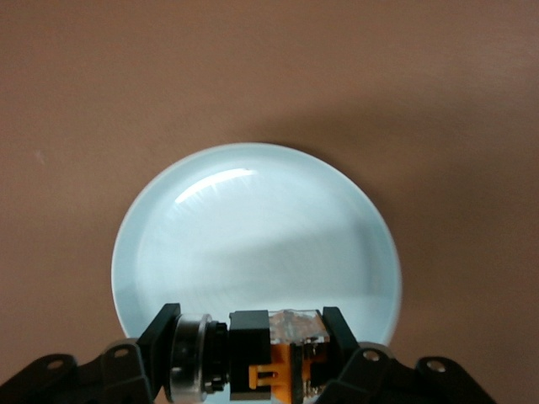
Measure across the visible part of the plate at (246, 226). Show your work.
Real size ≈ 17.3 cm
Opposite edges: (117, 238), (393, 244)
Size in pixels = √((393 - 117)² + (244 - 238)²) = 276 px
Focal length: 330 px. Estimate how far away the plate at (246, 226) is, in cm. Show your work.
Depth = focal length · real size / size in pixels = 330 · 17.3 / 276 = 20.7 cm
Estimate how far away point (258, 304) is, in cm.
22.4
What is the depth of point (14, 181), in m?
0.225
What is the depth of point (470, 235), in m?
0.214
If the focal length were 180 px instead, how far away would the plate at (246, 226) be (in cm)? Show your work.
Depth = focal length · real size / size in pixels = 180 · 17.3 / 276 = 11.3 cm
